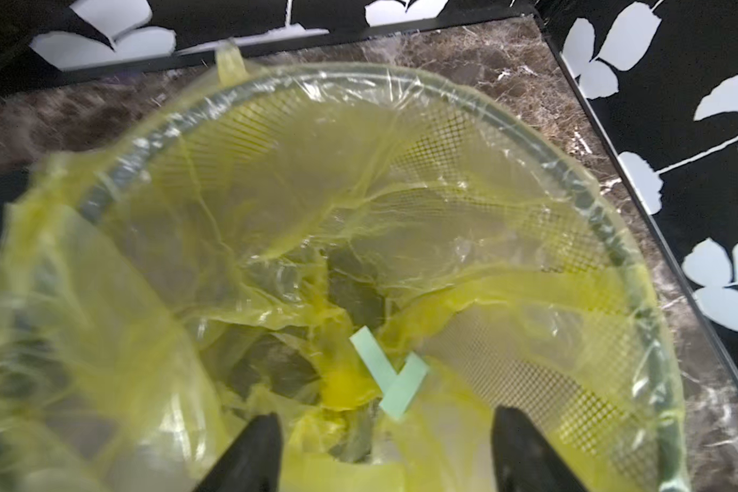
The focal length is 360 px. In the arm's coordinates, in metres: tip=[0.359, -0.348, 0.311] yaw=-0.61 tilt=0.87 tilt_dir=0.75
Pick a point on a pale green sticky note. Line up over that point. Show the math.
Pale green sticky note: pixel (388, 372)
Where the gripper would land: (312, 393)
Offset right in the image ≈ 0.066 m
Offset up in the image ≈ 0.016 m
Image right, in the arm's axes = (cos(yaw), sin(yaw)) = (cos(-0.61), sin(-0.61)) = (0.820, -0.573)
Image up, in the arm's axes = (-sin(yaw), cos(yaw)) = (0.573, 0.820)
Move = offset right · image right + offset up · image up = 0.066 · (0.820, -0.573) + 0.016 · (0.573, 0.820) = (0.063, -0.025) m
New position = tip + move = (0.359, -0.348) + (0.063, -0.025) = (0.422, -0.373) m
Length of the move = √(0.063² + (-0.025)²) = 0.068 m
Lined up before moving (within 0.02 m)? 0.068 ≥ 0.02, so no
